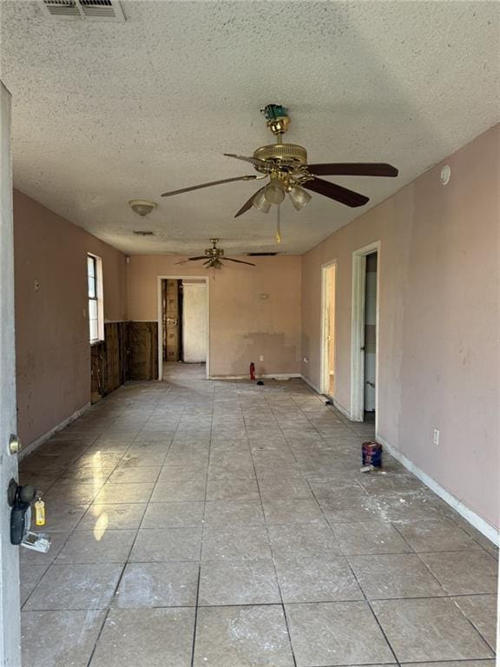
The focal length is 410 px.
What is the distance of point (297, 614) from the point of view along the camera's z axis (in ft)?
5.97

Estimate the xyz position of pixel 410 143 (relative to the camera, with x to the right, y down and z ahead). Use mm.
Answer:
(1016, -1203, 2629)

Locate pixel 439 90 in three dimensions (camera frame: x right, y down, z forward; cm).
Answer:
(91, -116, 198)

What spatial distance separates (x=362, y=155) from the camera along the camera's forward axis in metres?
2.85

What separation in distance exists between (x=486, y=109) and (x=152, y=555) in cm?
297

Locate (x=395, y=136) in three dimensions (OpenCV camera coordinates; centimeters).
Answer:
(89, -120, 252)

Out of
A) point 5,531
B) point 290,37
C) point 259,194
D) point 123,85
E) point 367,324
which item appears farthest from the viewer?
point 367,324

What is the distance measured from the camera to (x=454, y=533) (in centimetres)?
247

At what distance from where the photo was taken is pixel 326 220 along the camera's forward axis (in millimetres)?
4859

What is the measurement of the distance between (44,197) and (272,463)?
3220 mm

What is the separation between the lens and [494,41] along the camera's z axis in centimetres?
163

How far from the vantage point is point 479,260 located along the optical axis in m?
2.51

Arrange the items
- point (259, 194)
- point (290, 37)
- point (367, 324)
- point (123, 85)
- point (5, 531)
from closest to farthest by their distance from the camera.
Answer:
point (5, 531), point (290, 37), point (123, 85), point (259, 194), point (367, 324)

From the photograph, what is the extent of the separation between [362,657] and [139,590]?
1.03 meters

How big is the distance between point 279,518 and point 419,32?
2.61m

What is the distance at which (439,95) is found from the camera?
202 cm

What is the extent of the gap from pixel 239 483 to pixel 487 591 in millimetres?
1727

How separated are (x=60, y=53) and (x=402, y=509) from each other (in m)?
3.14

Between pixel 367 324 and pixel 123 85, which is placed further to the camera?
pixel 367 324

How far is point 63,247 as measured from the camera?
475 cm

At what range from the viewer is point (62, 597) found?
6.35 ft

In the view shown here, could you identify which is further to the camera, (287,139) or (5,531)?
(287,139)

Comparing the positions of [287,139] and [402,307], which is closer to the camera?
[287,139]
